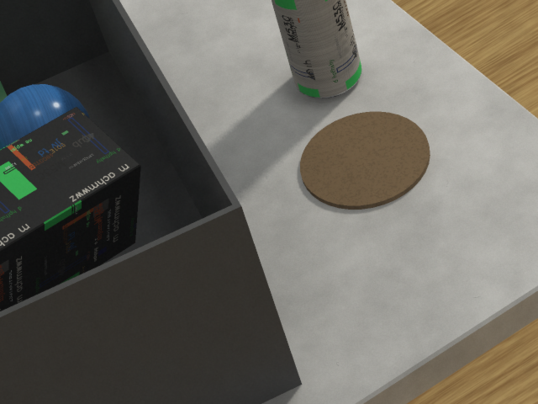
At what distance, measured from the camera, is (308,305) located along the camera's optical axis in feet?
3.423

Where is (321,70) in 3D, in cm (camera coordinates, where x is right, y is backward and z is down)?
(3.9, -115.5, -9.8)

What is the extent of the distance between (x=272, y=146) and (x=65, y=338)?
1.034 feet

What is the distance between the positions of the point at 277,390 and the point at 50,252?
180mm

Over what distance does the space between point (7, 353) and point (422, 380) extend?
276mm

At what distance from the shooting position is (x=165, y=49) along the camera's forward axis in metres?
1.264

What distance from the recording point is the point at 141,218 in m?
1.131

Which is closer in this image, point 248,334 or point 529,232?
point 248,334

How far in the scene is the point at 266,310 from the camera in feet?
3.090

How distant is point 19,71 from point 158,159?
0.161 meters

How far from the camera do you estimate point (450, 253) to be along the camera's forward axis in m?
1.047

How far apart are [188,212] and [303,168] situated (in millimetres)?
89

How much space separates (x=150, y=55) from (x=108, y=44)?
259 millimetres

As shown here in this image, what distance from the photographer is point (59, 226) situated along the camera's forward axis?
0.907 m

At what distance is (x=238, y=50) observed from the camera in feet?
4.078

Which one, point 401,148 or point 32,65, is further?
point 32,65

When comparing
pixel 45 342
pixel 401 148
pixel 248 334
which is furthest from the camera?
pixel 401 148

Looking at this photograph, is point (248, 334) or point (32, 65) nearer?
point (248, 334)

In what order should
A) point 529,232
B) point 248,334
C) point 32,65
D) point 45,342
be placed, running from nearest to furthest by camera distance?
point 45,342, point 248,334, point 529,232, point 32,65

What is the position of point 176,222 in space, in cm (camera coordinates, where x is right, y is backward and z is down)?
(-6.7, -112.0, 1.5)

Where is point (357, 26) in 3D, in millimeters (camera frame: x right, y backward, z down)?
(70, -1230, -139)

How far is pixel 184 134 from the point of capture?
0.969 m

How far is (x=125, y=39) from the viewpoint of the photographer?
3.528 feet
